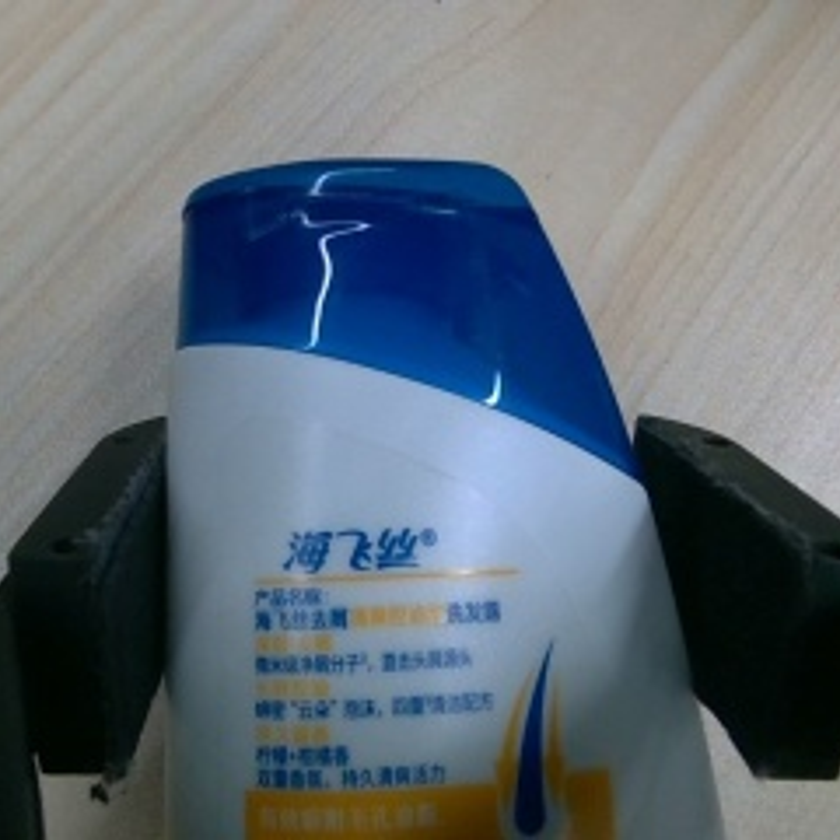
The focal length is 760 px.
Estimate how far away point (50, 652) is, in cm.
6.5
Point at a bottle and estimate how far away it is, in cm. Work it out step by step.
Position in the image: (390, 579)
Opposite edges: (170, 502), (649, 497)
Apparent size = sqrt((649 - 170)**2 + (502 - 497)**2) = 479 px
Real size ~ 4.7 cm
Distance from the camera = focal length * real size / apparent size = 760 * 4.7 / 479 = 7.5 cm
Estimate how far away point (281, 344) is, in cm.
7.8
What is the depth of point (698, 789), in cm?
7.2
